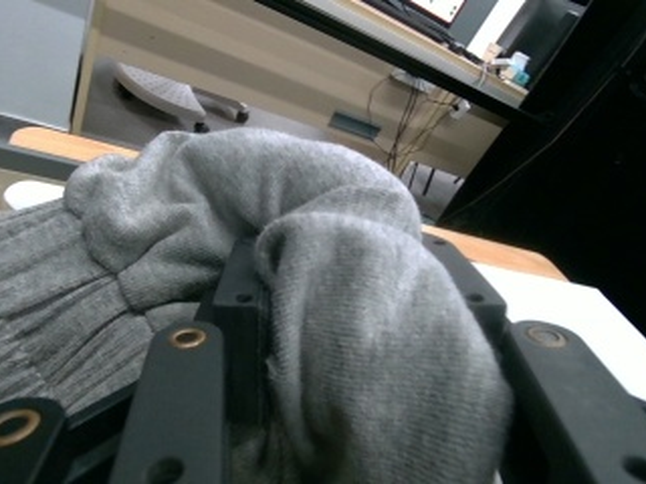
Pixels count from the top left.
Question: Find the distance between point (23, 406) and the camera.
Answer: 0.2 feet

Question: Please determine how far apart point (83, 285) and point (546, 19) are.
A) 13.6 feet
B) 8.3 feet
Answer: B

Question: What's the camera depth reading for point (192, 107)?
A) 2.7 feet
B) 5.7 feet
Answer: B

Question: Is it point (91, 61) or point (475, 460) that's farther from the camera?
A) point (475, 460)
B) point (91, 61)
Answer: B

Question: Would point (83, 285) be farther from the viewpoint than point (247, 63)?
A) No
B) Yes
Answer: A

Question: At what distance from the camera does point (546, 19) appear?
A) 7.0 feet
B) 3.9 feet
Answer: A

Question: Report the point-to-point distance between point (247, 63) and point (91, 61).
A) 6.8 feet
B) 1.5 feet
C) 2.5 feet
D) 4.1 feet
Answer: B

